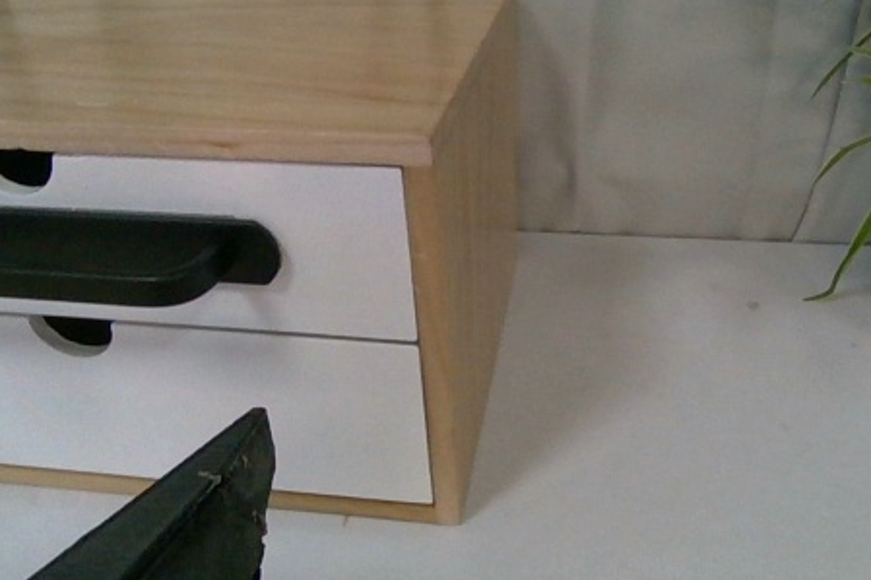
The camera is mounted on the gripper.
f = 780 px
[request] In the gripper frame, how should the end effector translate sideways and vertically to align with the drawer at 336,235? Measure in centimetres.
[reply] Move the gripper 7.7 cm left and 7.3 cm down.
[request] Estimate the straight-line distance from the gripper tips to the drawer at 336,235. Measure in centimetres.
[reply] Close to 21.4 cm.
